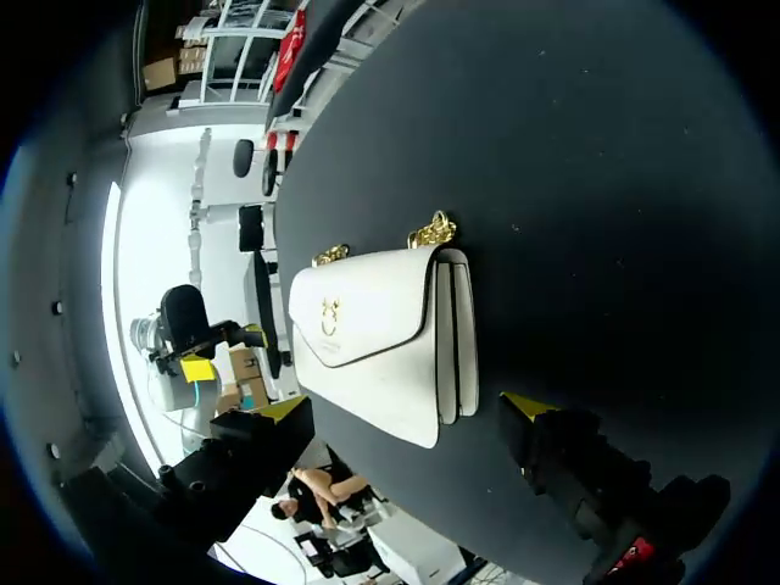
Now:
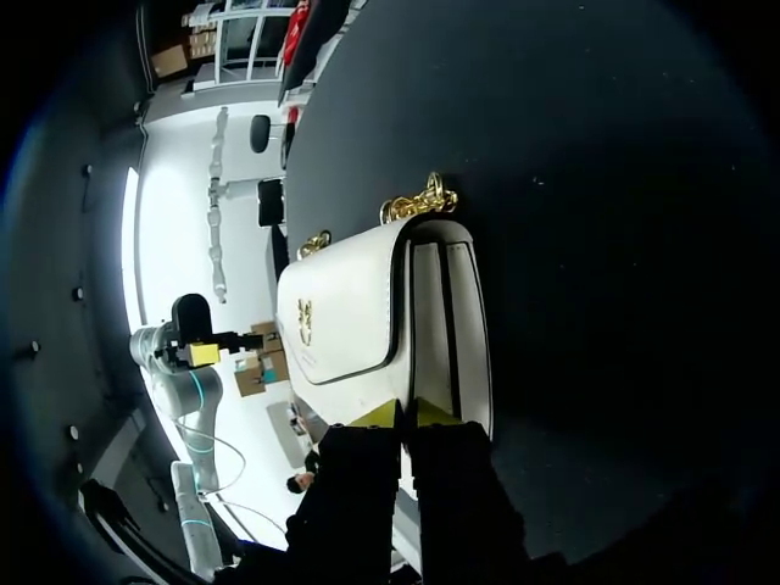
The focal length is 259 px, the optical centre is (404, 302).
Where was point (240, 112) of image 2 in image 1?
[223, 134]
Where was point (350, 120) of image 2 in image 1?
[357, 159]
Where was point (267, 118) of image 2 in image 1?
[251, 143]
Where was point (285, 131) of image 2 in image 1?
[268, 157]
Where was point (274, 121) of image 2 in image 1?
[256, 146]
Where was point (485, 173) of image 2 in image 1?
[476, 214]
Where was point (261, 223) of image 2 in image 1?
[241, 249]
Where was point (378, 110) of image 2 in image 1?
[386, 155]
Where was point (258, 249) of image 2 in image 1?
[238, 275]
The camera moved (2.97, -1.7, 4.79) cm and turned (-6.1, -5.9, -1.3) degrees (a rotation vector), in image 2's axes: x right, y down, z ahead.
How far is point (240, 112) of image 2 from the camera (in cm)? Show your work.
In image 1: (223, 134)
Lens distortion: too large to triangulate
Estimated depth ≈ 210.0 cm
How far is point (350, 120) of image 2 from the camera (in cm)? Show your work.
In image 1: (357, 159)
Lens distortion: too large to triangulate
Estimated depth ≈ 21.2 cm
